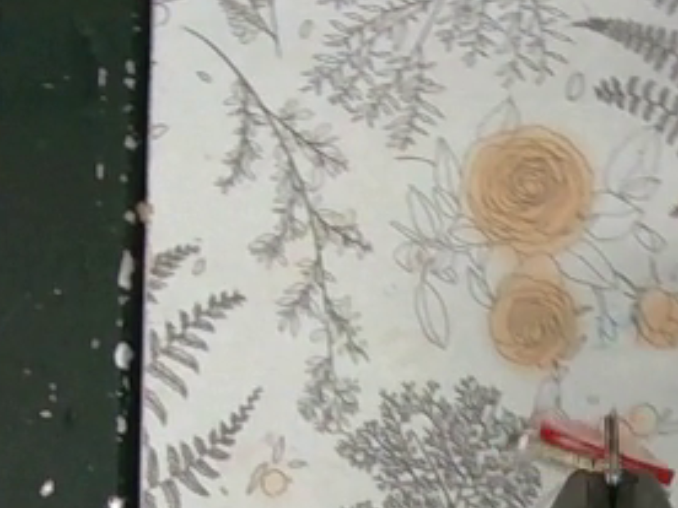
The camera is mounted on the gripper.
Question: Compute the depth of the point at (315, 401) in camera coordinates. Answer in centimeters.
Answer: 32.6 cm

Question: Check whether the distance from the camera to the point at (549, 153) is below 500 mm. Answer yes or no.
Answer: Yes

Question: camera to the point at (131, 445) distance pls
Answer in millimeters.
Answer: 332 mm

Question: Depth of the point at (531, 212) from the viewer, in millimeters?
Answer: 326 mm

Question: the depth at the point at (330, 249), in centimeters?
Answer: 33.3 cm

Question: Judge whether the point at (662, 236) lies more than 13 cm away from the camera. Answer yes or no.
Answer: Yes

